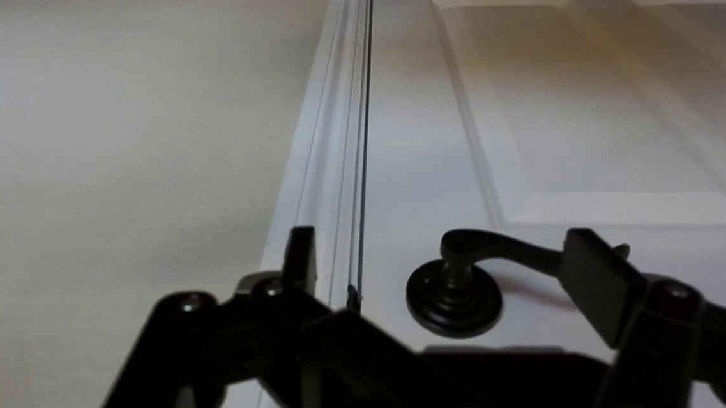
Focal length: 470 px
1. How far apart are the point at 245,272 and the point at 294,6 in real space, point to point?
26.3 inches
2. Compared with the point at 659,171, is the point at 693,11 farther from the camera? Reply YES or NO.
YES
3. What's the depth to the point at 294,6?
34.5 inches
